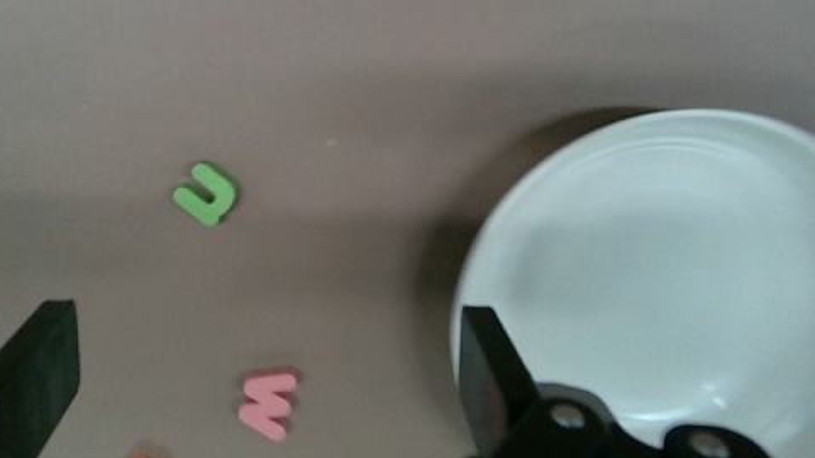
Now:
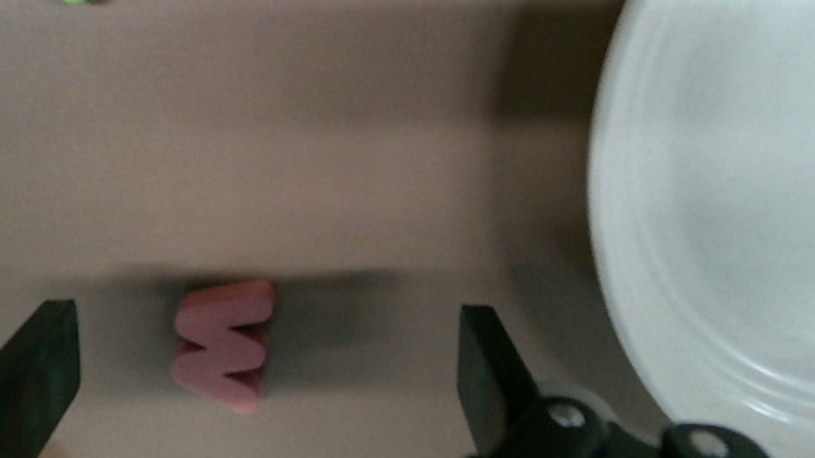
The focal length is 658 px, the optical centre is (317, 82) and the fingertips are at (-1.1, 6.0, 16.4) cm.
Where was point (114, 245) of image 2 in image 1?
[215, 344]
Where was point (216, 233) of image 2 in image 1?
[268, 340]
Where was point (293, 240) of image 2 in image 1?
[309, 346]
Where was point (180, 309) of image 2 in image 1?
[246, 380]
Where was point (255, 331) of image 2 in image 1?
[286, 395]
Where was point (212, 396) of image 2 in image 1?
[261, 430]
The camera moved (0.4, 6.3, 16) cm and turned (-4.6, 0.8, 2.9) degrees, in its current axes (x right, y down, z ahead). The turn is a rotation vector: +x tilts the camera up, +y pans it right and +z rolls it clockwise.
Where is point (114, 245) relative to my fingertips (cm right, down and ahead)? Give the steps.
Same point in image 1: (215, 344)
Lens distortion: small
Corrected for the turn = (215, 344) rotated by (4.6, -0.8, -2.9) degrees = (220, 290)
Disparity in x = 220 − 114 = 106 px
Pixels from centre = 220 − 317 = -97 px
Depth = (focal length × move right − pixels from centre × move ahead) ÷ disparity = (658 × 0.4 − (-97) × 16) ÷ 106 = (263.2 − (-1552)) ÷ 106 = 1815.2 ÷ 106 = 17.1 cm
Right of the camera = (x − centre x) × depth ÷ focal length = (114 − 317) × 17.1 ÷ 658 = -5.3 cm
Down from the camera = (y − centre y) × depth ÷ focal length = (245 − 82) × 17.1 ÷ 658 = 4.2 cm
Offset = (right, down, depth) − fingertips = (-5.3, 4.2, 17.1) − (-1.1, 6.0, 16.4) = (-4.2, -1.8, 0.7) cm
Between the fingers? maybe
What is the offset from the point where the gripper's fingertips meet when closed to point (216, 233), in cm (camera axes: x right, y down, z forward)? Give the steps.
Same point in image 1: (268, 340)
Lens distortion: small
Corrected for the turn = (268, 340) rotated by (4.6, -0.8, -2.9) degrees = (272, 283)
Disparity in x = 272 − 216 = 56 px
Pixels from centre = 272 − 317 = -45 px
Depth = (focal length × move right − pixels from centre × move ahead) ÷ disparity = (658 × 0.4 − (-45) × 16) ÷ 56 = (263.2 − (-720)) ÷ 56 = 983.2 ÷ 56 = 17.6 cm
Right of the camera = (x − centre x) × depth ÷ focal length = (216 − 317) × 17.6 ÷ 658 = -2.7 cm
Down from the camera = (y − centre y) × depth ÷ focal length = (233 − 82) × 17.6 ÷ 658 = 4.0 cm
Offset = (right, down, depth) − fingertips = (-2.7, 4.0, 17.6) − (-1.1, 6.0, 16.4) = (-1.6, -2.0, 1.2) cm
Between the fingers? maybe
